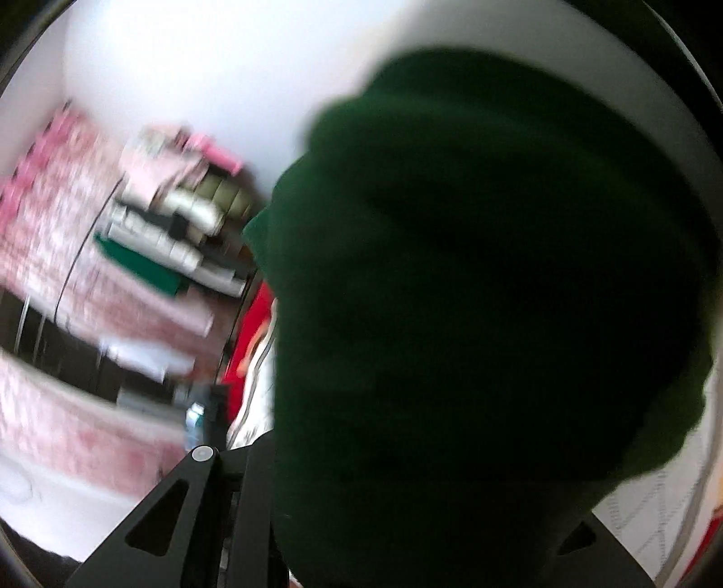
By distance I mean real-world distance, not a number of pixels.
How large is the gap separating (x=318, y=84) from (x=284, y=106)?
0.205m

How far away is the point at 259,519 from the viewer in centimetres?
4.6

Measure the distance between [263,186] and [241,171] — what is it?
172 mm

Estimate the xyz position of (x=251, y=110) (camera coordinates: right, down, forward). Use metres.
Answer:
(-0.536, -0.921, 1.006)

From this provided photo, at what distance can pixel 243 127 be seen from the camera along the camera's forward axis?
1104 mm

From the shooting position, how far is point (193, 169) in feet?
4.339

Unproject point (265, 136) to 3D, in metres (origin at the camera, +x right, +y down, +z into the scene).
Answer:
(-0.496, -0.852, 1.161)

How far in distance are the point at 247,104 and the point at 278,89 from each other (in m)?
0.189

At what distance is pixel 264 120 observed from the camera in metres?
1.070

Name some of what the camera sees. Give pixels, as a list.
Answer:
- green garment (475,294)

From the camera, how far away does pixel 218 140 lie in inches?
46.26

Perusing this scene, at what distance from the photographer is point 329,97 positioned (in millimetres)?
935

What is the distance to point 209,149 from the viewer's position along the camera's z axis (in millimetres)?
1251

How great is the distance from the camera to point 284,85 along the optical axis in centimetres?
88.2
